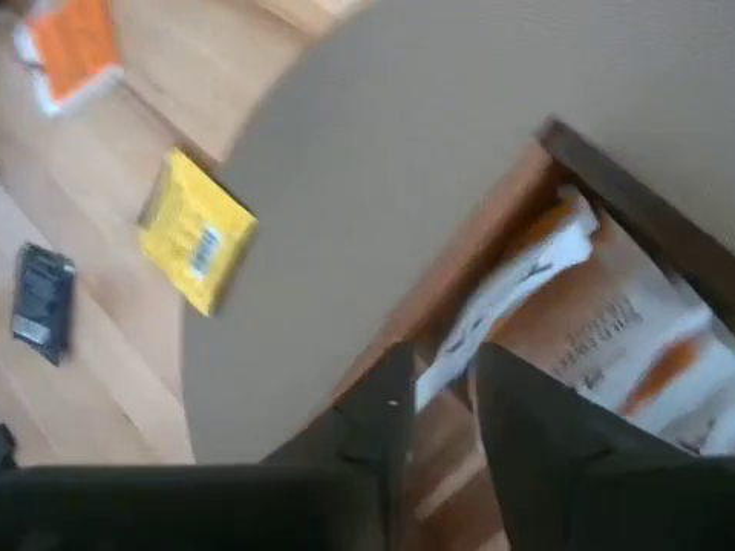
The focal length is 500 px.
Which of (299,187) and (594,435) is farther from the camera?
(299,187)

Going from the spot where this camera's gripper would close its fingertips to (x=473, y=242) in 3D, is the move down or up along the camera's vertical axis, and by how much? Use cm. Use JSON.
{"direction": "up", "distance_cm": 2.9}

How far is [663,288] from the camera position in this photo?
103mm

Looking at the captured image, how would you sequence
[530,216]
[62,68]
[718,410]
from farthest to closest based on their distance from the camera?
[62,68] > [530,216] > [718,410]

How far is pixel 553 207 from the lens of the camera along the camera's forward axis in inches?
5.33

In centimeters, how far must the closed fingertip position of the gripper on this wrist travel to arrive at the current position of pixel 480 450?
10.3

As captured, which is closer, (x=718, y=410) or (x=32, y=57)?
(x=718, y=410)

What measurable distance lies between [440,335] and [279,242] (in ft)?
0.376

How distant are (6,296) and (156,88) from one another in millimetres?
239

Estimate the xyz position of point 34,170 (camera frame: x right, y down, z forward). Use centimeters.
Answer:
(-23.6, -7.4, 36.7)

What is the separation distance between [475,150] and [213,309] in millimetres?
169

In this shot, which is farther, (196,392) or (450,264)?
(196,392)

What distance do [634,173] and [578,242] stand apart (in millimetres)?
72

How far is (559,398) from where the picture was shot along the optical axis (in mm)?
75

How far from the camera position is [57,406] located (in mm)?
384

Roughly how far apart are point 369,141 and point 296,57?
58 mm

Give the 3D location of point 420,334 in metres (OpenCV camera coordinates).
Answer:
(0.017, 0.019, 0.161)

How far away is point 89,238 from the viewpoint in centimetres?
33.9

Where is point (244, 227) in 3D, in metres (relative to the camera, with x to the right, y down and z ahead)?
(-0.062, -0.024, 0.256)

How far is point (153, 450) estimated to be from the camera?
0.325m

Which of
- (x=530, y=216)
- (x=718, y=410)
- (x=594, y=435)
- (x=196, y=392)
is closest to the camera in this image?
(x=594, y=435)

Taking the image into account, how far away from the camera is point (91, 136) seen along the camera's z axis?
0.326m

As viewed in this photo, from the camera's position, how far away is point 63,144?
34.4 centimetres

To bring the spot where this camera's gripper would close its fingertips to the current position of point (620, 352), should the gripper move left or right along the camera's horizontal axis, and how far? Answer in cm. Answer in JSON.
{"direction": "right", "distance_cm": 3.7}

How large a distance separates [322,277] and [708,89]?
167 mm

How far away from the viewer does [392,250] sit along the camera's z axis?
0.215m

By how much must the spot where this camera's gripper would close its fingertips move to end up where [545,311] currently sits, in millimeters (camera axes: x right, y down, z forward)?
(25, -10, 10)
